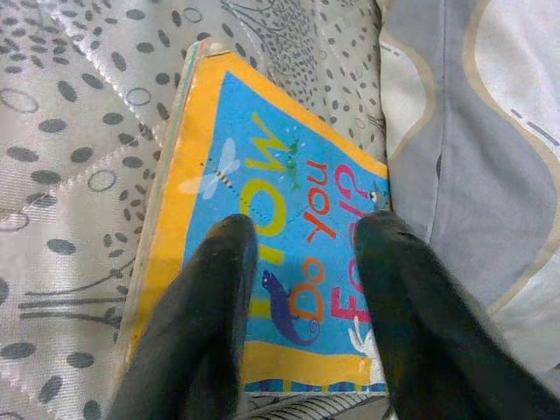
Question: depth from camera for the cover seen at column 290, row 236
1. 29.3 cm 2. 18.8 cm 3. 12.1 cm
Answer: 2.

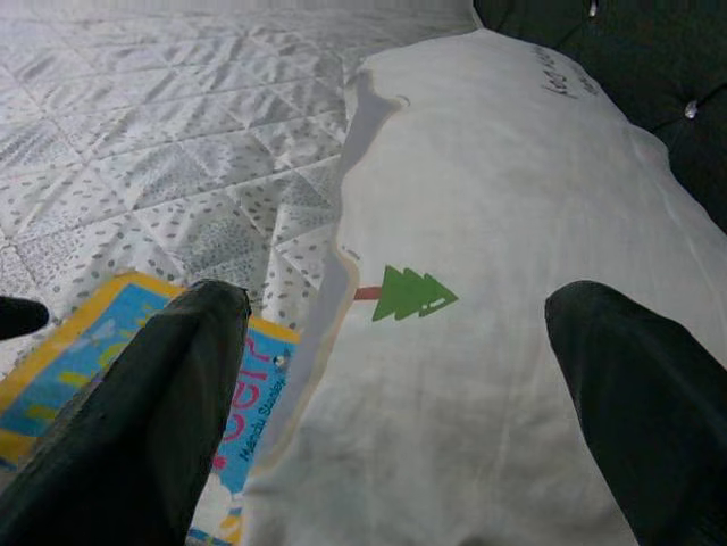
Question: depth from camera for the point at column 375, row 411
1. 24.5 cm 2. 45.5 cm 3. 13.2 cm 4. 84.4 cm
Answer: 1.

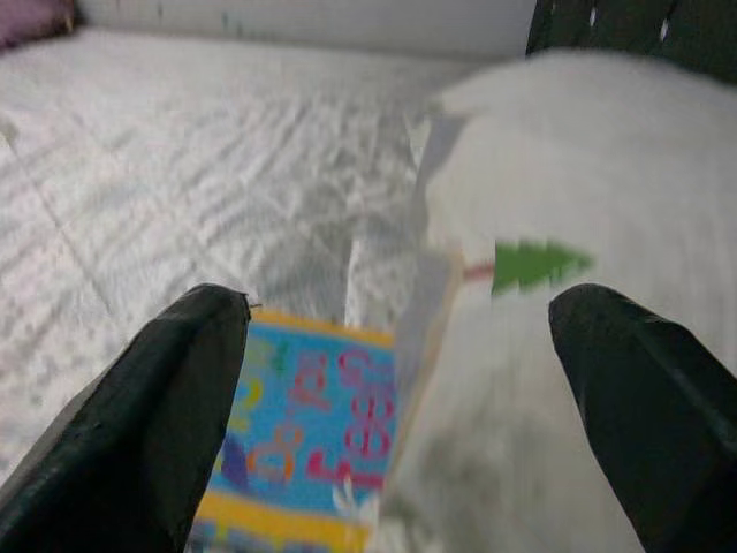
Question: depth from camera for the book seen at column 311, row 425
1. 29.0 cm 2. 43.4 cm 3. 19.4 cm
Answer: 1.

